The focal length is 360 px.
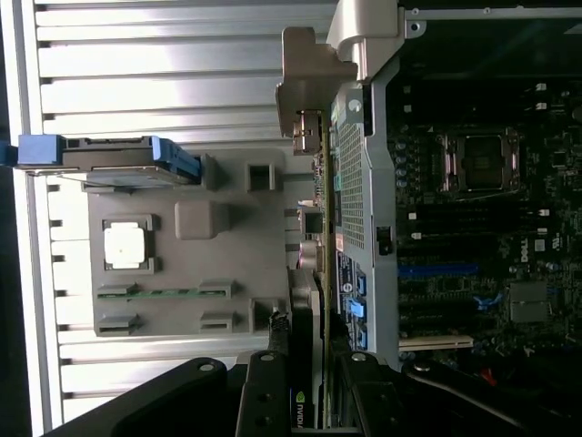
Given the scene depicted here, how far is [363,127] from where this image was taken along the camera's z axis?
0.259 meters

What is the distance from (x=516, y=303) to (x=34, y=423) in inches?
22.66

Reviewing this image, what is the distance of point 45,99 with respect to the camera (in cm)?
40.0

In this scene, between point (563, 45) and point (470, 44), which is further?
point (563, 45)

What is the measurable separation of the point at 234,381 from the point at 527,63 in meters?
0.410

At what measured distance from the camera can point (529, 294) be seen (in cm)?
40.1

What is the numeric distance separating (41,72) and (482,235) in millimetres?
529

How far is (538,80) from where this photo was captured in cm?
38.9

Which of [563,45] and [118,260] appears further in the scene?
[118,260]

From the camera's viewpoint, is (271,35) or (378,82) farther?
(271,35)

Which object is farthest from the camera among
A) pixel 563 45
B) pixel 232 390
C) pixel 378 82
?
pixel 563 45

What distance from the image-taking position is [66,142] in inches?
9.80

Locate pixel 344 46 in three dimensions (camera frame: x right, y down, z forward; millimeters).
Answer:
(38, -125, 254)

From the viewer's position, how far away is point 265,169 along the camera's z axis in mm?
372

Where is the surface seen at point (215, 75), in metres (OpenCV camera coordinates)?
(-0.085, -0.167, 0.404)

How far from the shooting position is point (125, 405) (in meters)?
0.081

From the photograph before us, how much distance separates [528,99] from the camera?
39.0 cm

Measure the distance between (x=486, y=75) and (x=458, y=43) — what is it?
0.389 feet

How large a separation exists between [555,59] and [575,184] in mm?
143

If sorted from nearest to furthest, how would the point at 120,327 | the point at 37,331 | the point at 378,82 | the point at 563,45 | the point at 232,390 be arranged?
the point at 232,390, the point at 378,82, the point at 563,45, the point at 120,327, the point at 37,331

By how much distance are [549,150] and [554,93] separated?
64mm

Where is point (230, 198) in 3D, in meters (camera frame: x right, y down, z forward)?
(-0.067, -0.028, 0.405)

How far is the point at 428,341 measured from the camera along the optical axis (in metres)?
0.390
